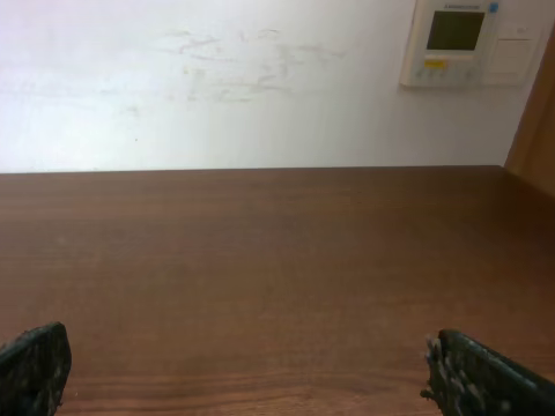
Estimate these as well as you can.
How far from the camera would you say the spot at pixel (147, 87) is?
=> around 54.1cm
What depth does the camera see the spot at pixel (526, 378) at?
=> around 6.9cm
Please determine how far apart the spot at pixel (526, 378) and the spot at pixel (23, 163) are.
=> around 66.4cm
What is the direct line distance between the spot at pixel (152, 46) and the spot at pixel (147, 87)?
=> around 5.7cm
